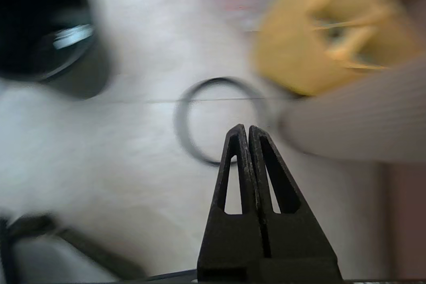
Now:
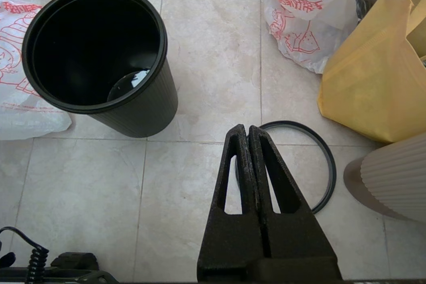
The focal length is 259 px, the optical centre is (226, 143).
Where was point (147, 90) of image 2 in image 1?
[85, 59]
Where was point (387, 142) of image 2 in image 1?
[307, 95]
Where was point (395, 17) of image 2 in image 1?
out of view
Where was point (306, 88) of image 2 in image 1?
[240, 46]
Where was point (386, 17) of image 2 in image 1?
out of view
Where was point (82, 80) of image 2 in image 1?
[3, 42]
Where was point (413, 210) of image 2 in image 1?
[320, 151]
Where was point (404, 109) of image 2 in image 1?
[315, 70]
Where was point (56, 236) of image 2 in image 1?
[7, 203]
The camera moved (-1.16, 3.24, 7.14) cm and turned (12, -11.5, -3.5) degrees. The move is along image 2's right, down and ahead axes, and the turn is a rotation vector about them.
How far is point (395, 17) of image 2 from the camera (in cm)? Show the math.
Same point in image 1: out of view, so can't triangulate
Depth by eye ≈ 43.8 cm
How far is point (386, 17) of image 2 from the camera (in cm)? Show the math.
Same point in image 1: out of view, so can't triangulate
Depth by eye ≈ 46.7 cm
